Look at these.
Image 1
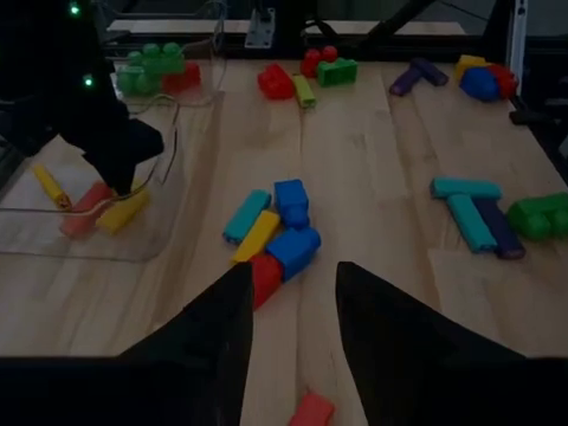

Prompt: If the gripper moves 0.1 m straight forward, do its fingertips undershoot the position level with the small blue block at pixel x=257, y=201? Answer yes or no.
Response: Yes

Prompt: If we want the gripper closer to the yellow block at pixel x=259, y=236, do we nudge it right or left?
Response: Left

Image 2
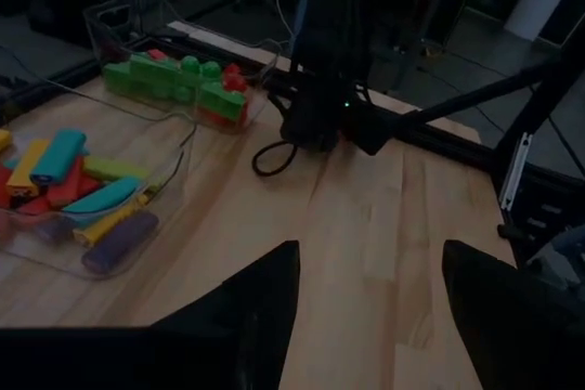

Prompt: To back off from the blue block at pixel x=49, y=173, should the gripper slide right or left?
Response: Right

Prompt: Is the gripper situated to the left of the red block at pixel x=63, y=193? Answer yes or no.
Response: No

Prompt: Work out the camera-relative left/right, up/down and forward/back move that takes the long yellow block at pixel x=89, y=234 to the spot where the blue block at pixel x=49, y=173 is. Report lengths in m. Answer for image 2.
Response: 0.042 m to the left; 0.060 m up; 0.003 m forward

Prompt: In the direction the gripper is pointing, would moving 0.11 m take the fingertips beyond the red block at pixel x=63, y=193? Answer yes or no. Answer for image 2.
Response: No

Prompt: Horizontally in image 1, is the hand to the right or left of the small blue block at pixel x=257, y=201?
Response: Right

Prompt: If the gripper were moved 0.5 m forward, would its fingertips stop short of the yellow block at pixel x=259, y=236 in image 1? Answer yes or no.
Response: No

